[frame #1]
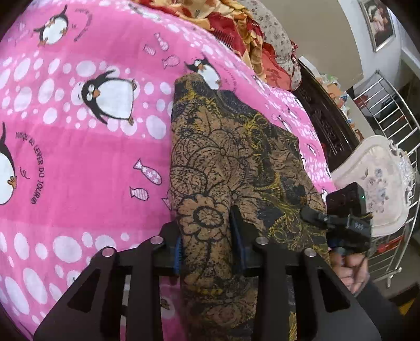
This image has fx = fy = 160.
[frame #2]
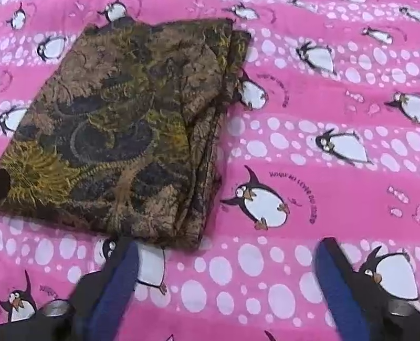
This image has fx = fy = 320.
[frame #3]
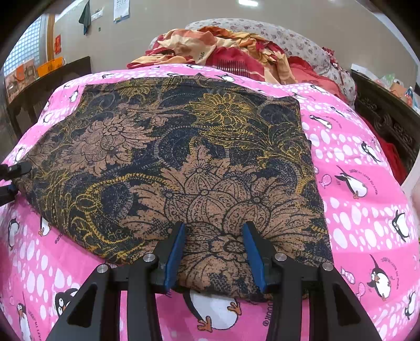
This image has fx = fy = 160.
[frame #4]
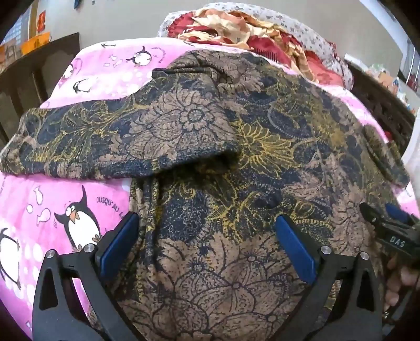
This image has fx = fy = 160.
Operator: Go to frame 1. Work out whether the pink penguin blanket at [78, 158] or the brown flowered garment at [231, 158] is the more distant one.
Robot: brown flowered garment
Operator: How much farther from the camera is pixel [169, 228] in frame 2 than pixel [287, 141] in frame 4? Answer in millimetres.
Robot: 44
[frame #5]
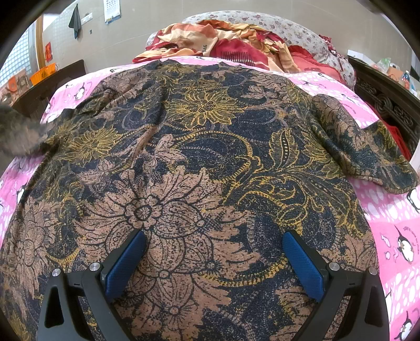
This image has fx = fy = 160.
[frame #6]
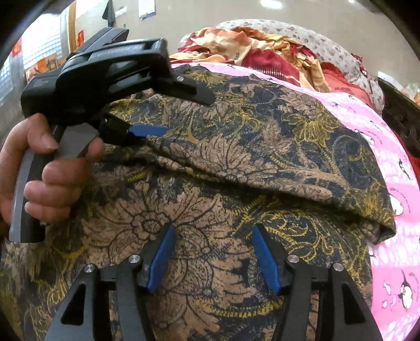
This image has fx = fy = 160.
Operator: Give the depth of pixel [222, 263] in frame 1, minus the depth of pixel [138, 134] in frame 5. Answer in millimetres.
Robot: -82
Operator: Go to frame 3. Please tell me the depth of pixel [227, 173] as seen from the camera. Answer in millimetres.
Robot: 144
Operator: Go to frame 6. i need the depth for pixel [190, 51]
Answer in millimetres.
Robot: 450
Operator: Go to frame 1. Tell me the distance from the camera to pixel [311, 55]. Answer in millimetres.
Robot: 1046
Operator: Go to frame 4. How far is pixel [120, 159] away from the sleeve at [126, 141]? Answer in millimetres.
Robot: 22
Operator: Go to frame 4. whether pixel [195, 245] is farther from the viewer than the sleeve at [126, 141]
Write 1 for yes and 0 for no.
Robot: 0
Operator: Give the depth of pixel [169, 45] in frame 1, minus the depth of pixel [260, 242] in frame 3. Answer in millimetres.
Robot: 44
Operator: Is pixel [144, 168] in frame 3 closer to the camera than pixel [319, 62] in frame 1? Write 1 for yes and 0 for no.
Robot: 1
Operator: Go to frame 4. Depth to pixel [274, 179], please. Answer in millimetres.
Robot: 142
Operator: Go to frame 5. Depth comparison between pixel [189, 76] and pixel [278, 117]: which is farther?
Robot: pixel [189, 76]
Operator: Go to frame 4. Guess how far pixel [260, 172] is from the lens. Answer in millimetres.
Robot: 145
